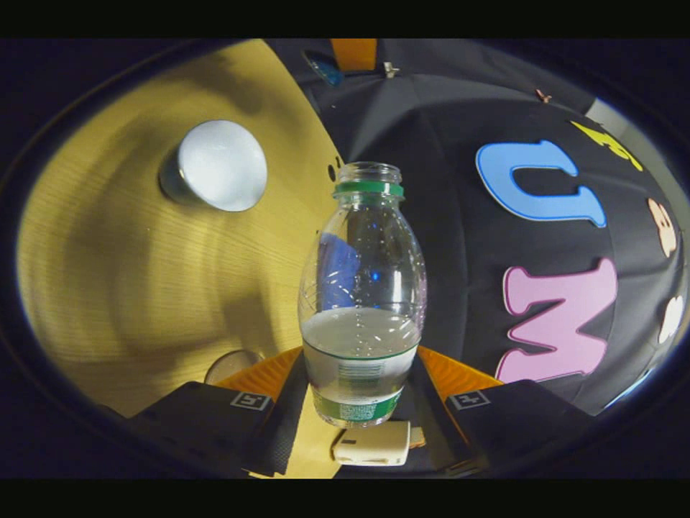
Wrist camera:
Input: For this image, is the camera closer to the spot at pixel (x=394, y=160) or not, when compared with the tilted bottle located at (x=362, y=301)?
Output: No
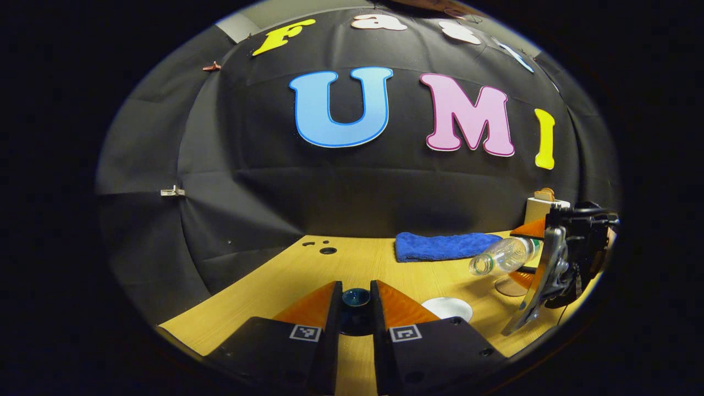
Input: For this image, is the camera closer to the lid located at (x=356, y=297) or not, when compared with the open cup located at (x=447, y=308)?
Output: Yes
